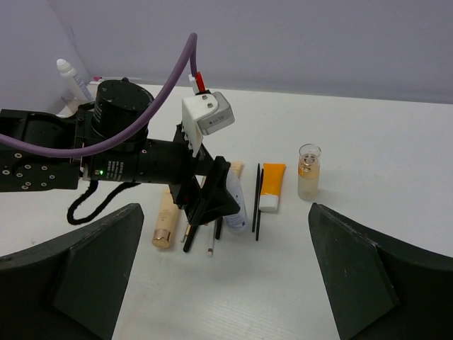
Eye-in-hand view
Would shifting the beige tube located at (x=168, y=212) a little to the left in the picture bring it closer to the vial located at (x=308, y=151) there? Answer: No
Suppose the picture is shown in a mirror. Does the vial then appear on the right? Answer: No
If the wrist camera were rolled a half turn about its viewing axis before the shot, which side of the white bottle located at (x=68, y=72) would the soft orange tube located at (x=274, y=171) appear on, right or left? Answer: Left
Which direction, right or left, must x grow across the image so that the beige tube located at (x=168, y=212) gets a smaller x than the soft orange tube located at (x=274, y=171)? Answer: Right
